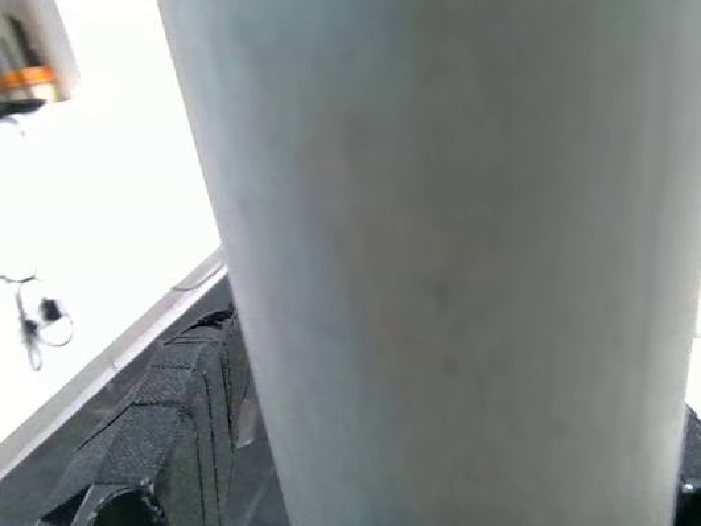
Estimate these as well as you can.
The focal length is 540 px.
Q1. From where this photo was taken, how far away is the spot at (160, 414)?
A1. 6.6 cm.

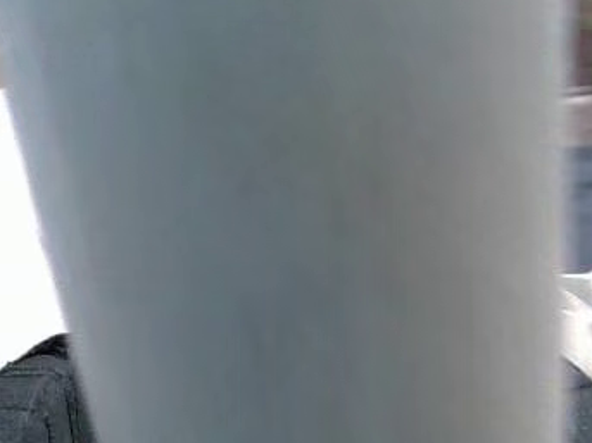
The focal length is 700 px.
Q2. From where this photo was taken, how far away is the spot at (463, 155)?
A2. 4.0 cm.

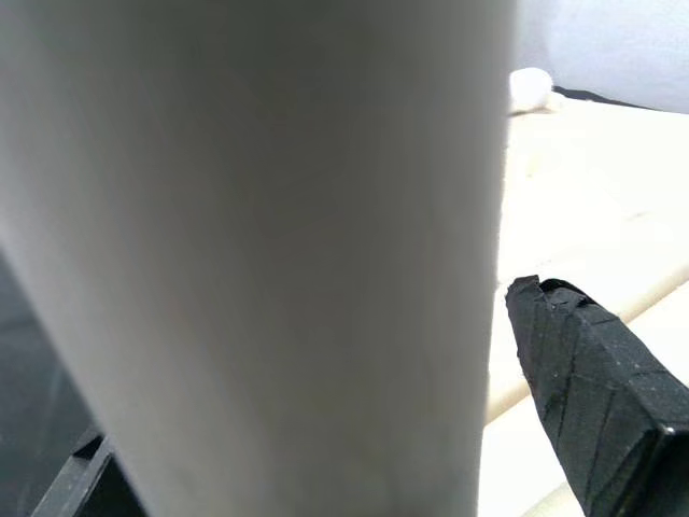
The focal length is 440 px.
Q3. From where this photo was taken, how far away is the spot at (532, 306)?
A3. 9.0 cm.

